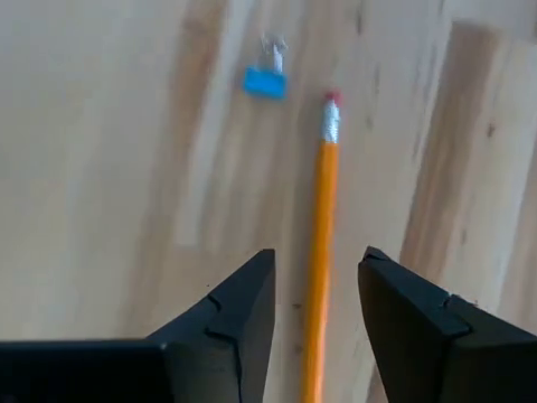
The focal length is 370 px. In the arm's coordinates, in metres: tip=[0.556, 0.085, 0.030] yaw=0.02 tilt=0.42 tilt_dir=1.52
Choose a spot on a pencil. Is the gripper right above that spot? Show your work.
Pencil: at (317, 246)
Going straight down, the gripper lands at: (316, 259)
Offset right in the image: about 0.000 m
Offset up in the image: about 0.005 m
Image right, in the arm's axes = (cos(yaw), sin(yaw)) = (cos(0.02), sin(0.02)) = (1.000, 0.020)
Image up, in the arm's axes = (-sin(yaw), cos(yaw)) = (-0.020, 1.000)
Move = offset right * image right + offset up * image up = 0.000 * (1.000, 0.020) + 0.005 * (-0.020, 1.000) = (0.000, 0.005) m
Target = tip + move = (0.556, 0.085) + (0.000, 0.005) = (0.556, 0.090) m
Length of the move = sqrt(0.000^2 + 0.005^2) = 0.005 m
Lined up (within 0.02 m)? 0.005 < 0.02, so yes
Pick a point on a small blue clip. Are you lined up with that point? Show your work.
Small blue clip: at (263, 82)
Going straight down, the gripper lands at: (316, 259)
Offset right in the image: about -0.020 m
Offset up in the image: about 0.063 m
Image right, in the arm's axes = (cos(yaw), sin(yaw)) = (cos(0.02), sin(0.02)) = (1.000, 0.020)
Image up, in the arm's axes = (-sin(yaw), cos(yaw)) = (-0.020, 1.000)
Move = offset right * image right + offset up * image up = -0.020 * (1.000, 0.020) + 0.063 * (-0.020, 1.000) = (-0.021, 0.063) m
Target = tip + move = (0.556, 0.085) + (-0.021, 0.063) = (0.535, 0.148) m
Length of the move = sqrt((-0.021)^2 + 0.063^2) = 0.066 m
Lined up (within 0.02 m)? 0.066 >= 0.02, so no
